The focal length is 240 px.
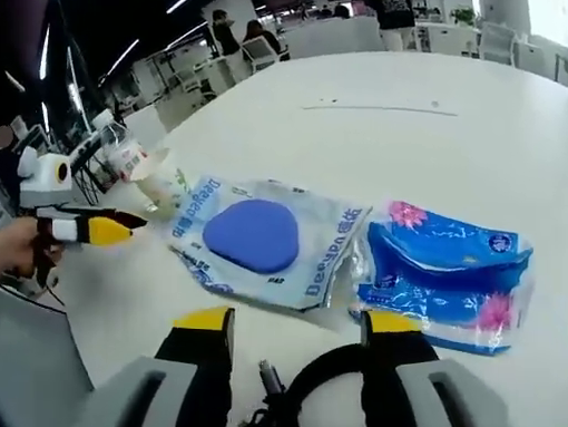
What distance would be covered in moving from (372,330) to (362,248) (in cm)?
8.0

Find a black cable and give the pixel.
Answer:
(317,405)

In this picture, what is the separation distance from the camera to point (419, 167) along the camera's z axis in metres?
0.23

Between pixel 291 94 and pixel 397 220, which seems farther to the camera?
pixel 291 94

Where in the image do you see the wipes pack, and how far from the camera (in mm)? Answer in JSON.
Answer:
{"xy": [320, 258], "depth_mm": 182}

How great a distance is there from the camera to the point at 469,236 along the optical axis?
0.494 ft

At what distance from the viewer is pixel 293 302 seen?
0.17 meters

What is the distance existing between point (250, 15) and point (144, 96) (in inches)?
113.82

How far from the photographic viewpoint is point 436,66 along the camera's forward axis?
1.562ft

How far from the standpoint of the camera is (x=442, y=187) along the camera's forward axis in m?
0.20

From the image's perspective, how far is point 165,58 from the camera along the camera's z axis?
390.2cm

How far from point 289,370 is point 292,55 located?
1.19m

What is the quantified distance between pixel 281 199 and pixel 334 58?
79.6 cm

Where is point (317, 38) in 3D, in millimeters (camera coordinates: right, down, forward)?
(146, -803, 852)

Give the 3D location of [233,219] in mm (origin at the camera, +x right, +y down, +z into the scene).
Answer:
(-53, 6, 243)

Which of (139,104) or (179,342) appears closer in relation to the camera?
(179,342)

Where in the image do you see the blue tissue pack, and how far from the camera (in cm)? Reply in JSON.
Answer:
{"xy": [446, 271], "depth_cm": 12.2}

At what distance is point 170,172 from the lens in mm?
250

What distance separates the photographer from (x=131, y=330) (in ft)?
0.62

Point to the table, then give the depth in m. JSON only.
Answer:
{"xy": [462, 126], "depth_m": 0.256}

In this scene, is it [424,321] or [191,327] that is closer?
[191,327]
